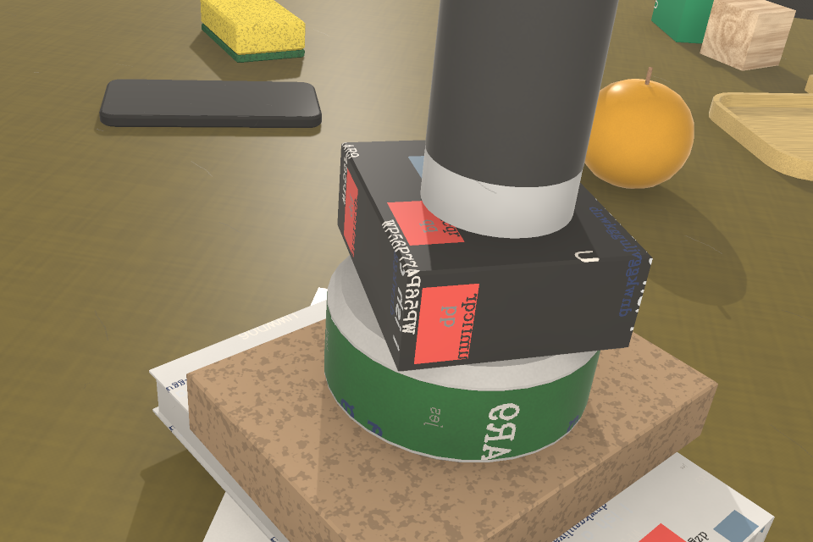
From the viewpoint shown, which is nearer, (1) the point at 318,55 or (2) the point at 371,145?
(2) the point at 371,145

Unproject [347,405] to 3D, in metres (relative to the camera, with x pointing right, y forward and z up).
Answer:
(-0.017, 0.253, -0.039)

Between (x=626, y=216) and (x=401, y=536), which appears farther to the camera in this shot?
(x=626, y=216)

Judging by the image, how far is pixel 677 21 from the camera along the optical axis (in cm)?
83.2

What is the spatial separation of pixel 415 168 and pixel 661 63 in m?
0.58

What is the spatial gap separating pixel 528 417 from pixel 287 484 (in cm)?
6.9

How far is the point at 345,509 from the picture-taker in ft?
0.75

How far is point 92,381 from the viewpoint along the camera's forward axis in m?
0.35

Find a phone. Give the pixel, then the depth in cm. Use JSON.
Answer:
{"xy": [209, 104], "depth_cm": 58.1}

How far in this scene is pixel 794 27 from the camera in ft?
3.04

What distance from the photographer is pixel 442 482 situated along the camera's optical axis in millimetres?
241

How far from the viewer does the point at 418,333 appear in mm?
219

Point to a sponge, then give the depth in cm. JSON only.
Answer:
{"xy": [253, 29], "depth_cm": 67.1}

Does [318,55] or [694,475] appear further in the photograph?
[318,55]

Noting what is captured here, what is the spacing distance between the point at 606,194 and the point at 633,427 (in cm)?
28.8

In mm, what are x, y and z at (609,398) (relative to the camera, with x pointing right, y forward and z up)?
(65, 279, -41)

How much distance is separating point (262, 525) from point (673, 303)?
0.25 meters

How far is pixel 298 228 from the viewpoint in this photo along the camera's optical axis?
1.525ft

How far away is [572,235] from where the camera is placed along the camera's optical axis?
23.2cm
